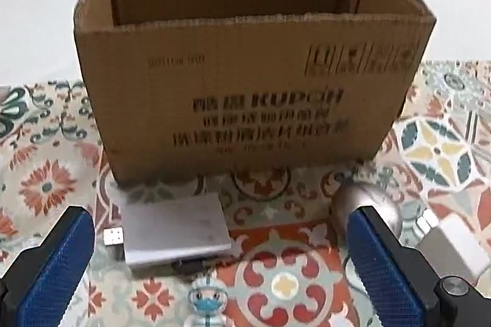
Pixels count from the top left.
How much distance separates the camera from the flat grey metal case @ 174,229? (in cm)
Approximately 25.2 centimetres
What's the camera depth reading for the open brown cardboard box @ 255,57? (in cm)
Approximately 21.5 centimetres
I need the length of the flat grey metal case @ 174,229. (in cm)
Approximately 7.4 centimetres
